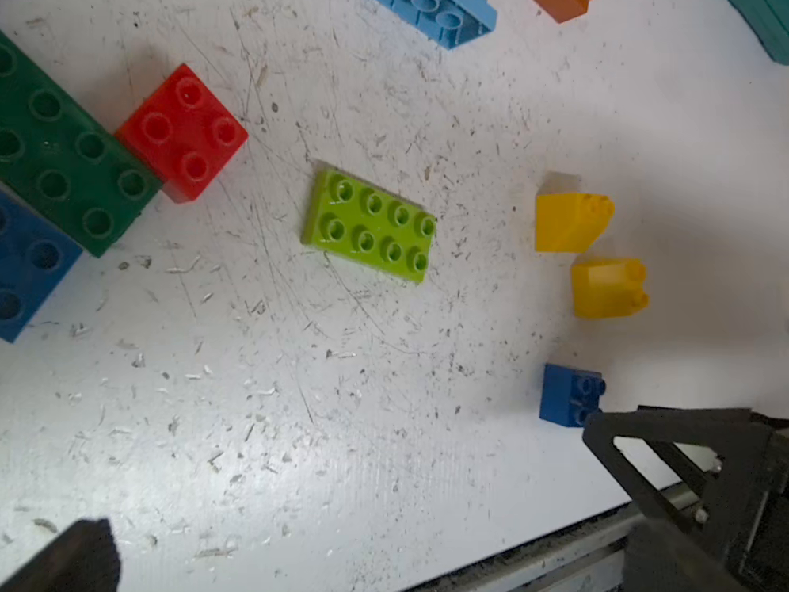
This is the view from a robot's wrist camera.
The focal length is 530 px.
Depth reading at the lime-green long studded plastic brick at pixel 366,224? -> 23.1 centimeters
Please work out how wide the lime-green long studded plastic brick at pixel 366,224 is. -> 3.1 centimeters
